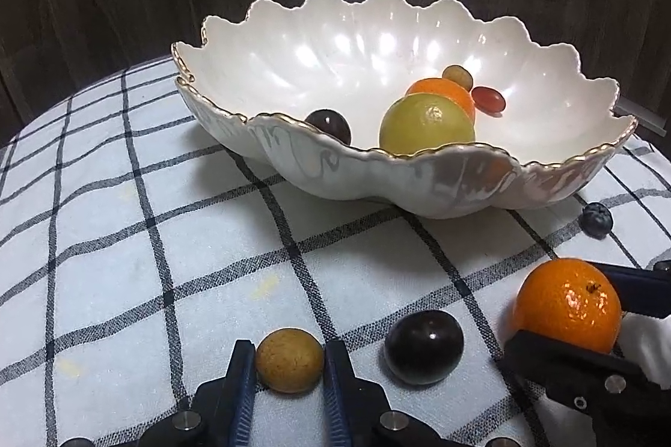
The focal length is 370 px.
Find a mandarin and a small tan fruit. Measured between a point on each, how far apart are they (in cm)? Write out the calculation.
Mandarin: pixel (569, 313), depth ≈ 9.7 cm
Small tan fruit: pixel (289, 361), depth ≈ 11.3 cm
Gap across the image ≈ 9.5 cm
Depth gap = 11.3 - 9.7 = 1.6 cm
Distance = √(gap across the image² + depth gap²) = √(9.5² + 1.6²) = 9.6 cm
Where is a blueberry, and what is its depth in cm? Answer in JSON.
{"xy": [597, 219], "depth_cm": 15.1}
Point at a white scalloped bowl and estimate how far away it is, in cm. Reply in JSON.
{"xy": [450, 186], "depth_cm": 11.5}
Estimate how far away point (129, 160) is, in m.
0.227
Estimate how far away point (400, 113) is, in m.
0.155
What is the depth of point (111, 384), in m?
0.127
